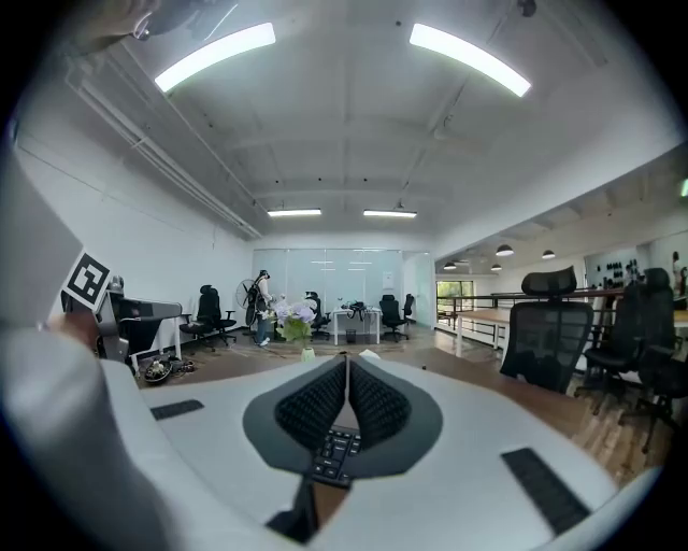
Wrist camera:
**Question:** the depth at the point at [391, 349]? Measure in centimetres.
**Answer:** about 288.1 cm

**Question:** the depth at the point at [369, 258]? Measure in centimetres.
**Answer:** about 441.7 cm

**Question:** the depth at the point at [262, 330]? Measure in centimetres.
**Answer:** about 307.1 cm

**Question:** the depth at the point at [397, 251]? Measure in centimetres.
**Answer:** about 447.2 cm

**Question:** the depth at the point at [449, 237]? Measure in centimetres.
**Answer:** about 373.0 cm

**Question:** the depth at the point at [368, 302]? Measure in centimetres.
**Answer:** about 425.2 cm

